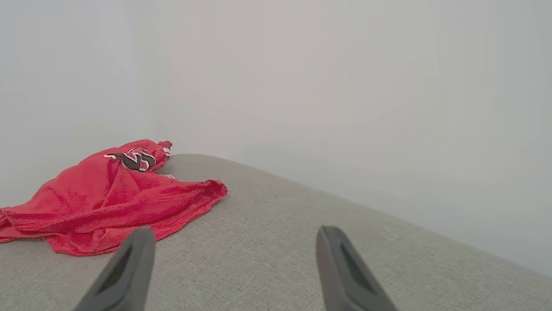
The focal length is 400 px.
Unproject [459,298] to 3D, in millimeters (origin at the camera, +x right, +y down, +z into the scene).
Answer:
(149, 118, 344)

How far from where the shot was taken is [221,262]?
369 mm

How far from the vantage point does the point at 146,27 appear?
80.3 centimetres

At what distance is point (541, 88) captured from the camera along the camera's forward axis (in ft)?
1.462

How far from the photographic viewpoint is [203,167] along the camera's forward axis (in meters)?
0.562

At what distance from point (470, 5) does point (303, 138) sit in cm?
27.9

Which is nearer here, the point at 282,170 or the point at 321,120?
the point at 321,120

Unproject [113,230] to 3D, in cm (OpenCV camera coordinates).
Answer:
(-16.3, 7.6, 38.7)

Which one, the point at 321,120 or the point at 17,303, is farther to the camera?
the point at 321,120

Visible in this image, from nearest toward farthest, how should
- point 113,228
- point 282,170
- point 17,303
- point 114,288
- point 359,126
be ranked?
1. point 114,288
2. point 17,303
3. point 113,228
4. point 359,126
5. point 282,170

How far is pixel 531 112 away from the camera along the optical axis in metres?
0.458

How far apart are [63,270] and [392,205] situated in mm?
431

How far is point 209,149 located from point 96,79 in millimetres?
300

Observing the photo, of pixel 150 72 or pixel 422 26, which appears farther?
pixel 150 72

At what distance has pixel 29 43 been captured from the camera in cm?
72.3

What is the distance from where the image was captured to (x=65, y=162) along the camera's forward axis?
2.764 feet

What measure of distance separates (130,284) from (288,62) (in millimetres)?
551

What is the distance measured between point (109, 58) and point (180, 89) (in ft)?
0.641

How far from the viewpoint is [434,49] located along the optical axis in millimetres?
489

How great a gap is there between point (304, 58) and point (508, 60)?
0.811ft

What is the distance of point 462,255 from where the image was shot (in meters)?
0.408

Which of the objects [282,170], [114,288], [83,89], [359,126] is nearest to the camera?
[114,288]

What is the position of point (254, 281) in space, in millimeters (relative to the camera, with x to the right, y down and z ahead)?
(-19, 110, 348)
